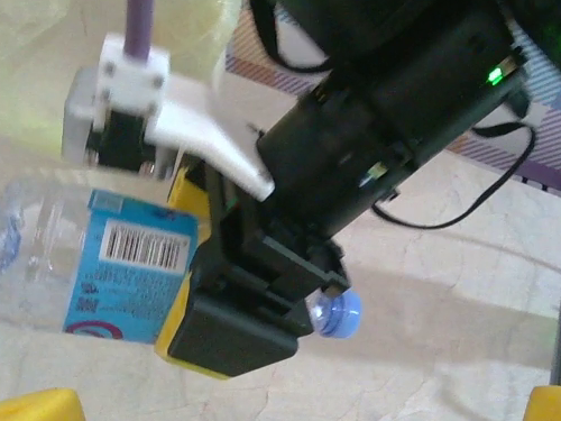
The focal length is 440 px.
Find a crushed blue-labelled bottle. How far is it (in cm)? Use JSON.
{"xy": [80, 259], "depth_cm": 18.7}
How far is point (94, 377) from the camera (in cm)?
39.2
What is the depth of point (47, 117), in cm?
26.9
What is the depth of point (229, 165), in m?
0.17
